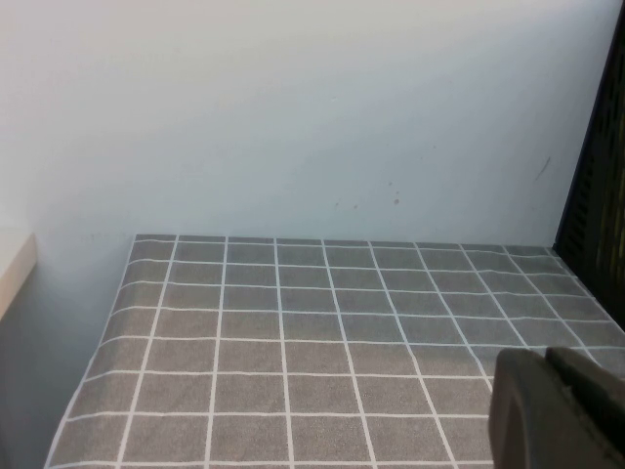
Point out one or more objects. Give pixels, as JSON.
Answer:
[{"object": "light ledge", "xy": [11, 269]}]

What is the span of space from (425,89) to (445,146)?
60 mm

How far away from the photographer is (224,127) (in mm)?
519

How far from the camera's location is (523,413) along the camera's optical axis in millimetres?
87

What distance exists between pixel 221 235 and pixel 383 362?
0.222 meters

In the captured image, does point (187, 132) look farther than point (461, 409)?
Yes

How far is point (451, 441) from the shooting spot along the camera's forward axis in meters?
0.360

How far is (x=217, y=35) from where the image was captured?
47.9 cm

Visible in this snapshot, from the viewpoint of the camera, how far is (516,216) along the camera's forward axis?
23.69 inches

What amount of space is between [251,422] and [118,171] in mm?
275

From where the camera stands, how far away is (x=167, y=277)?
49.6 centimetres

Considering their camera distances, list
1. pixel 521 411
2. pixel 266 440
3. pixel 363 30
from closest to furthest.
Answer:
1. pixel 521 411
2. pixel 266 440
3. pixel 363 30

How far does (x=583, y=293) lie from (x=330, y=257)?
0.232 meters

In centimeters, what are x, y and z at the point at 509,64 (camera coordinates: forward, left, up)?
(52.4, -17.7, 15.7)

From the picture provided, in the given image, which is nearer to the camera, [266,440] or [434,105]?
[266,440]

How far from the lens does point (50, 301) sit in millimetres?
579

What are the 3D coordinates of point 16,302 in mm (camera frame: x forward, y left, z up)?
(574, 282, -58)

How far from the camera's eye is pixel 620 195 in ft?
1.663
